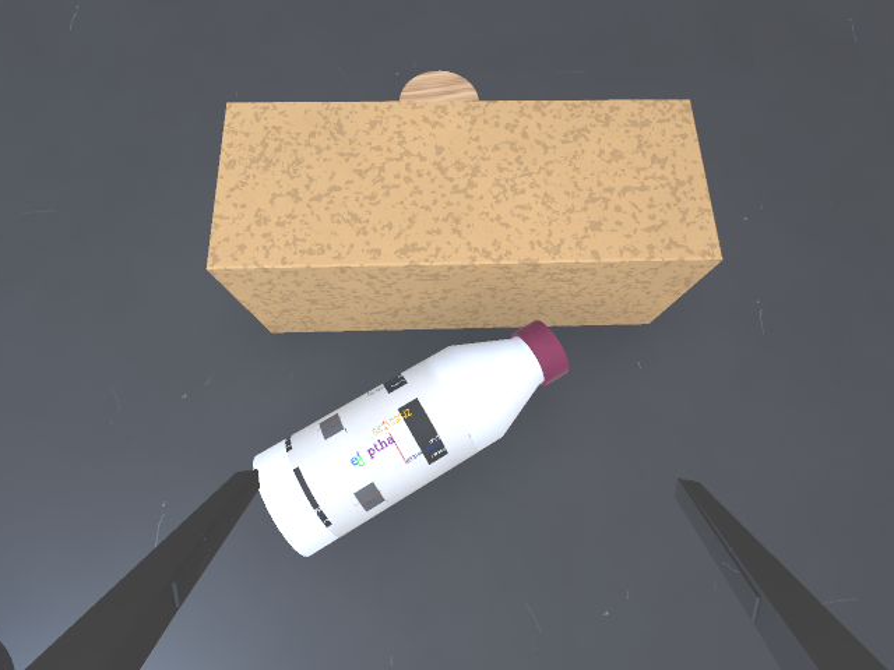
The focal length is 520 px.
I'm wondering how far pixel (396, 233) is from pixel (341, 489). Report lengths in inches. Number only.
4.2
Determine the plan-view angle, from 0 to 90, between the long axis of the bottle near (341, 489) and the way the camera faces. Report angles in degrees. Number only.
58
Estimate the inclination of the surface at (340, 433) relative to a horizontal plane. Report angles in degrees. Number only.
26
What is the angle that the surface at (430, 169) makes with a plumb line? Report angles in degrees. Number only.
90
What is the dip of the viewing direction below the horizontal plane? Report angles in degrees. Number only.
72
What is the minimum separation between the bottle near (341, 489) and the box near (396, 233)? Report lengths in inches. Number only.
0.2
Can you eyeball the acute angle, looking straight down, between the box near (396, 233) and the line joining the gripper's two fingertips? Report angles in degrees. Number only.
3
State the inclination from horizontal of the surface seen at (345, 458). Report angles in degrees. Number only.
1
